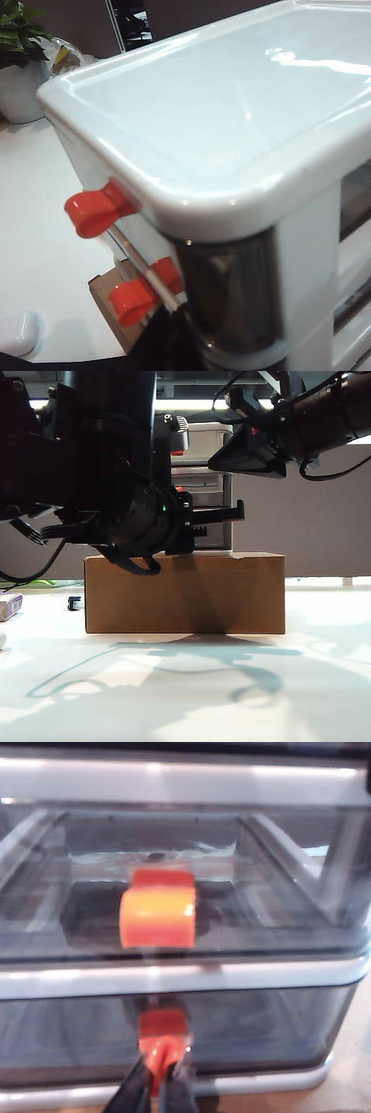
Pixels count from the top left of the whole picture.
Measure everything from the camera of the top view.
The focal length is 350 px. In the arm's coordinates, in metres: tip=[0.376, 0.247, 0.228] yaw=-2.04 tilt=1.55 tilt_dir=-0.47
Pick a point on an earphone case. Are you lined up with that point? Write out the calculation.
Earphone case: pixel (15, 333)
Going straight down, the gripper lands at: (172, 320)
Offset right in the picture ≈ -0.196 m
Offset up in the picture ≈ 0.138 m, ignoring height (the point only appears below the landing spot because of the viewpoint)
Picture right, in the arm's axes = (cos(yaw), sin(yaw)) = (cos(-2.04), sin(-2.04)) = (-0.452, -0.892)
Picture up, in the arm's axes = (-sin(yaw), cos(yaw)) = (0.892, -0.452)
Move = offset right × picture right + offset up × picture up = -0.196 × (-0.452, -0.892) + 0.138 × (0.892, -0.452) = (0.212, 0.112) m
New position = tip + move = (0.376, 0.247) + (0.212, 0.112) = (0.588, 0.359) m
Distance to move = √(0.212² + 0.112²) = 0.240 m
Lined up (within 0.02 m)? 0.240 ≥ 0.02, so no
